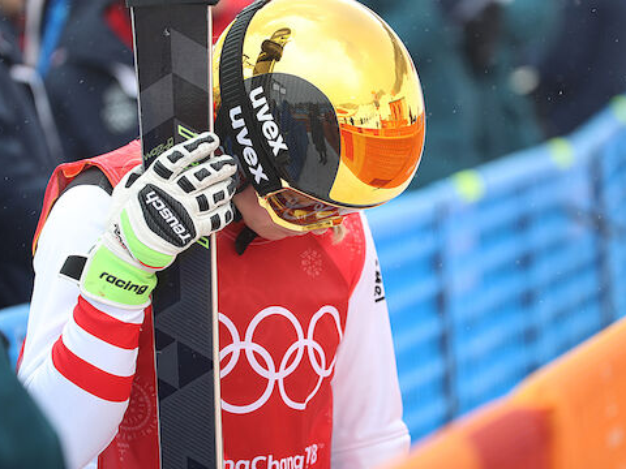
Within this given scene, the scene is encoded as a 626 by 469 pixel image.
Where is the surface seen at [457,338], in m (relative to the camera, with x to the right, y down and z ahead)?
(0.69, 0.50, 10.98)

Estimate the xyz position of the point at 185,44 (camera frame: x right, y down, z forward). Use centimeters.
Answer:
(-25, -37, 441)

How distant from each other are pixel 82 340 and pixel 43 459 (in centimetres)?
166

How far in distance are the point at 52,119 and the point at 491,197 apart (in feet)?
8.17

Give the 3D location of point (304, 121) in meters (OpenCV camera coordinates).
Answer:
(-0.02, -0.22, 4.40)

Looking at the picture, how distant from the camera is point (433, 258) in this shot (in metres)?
10.6

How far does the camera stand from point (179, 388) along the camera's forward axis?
448 cm

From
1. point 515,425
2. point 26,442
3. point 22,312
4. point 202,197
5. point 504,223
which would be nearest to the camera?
point 26,442

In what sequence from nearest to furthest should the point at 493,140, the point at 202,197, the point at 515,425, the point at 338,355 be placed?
the point at 515,425 < the point at 202,197 < the point at 338,355 < the point at 493,140

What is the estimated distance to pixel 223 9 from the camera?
9212 millimetres

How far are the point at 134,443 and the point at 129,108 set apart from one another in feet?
18.3

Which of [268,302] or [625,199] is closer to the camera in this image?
[268,302]

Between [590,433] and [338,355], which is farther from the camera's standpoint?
[338,355]

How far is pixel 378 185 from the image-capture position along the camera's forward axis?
448cm

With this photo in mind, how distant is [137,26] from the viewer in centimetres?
442

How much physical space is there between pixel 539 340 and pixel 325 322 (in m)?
7.48

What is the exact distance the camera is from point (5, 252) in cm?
836

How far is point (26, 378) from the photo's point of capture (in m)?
4.41

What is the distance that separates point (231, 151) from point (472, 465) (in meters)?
1.70

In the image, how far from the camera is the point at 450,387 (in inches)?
429

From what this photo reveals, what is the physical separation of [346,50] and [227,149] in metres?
0.33

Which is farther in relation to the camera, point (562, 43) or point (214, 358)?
point (562, 43)

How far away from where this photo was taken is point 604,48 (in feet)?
52.2
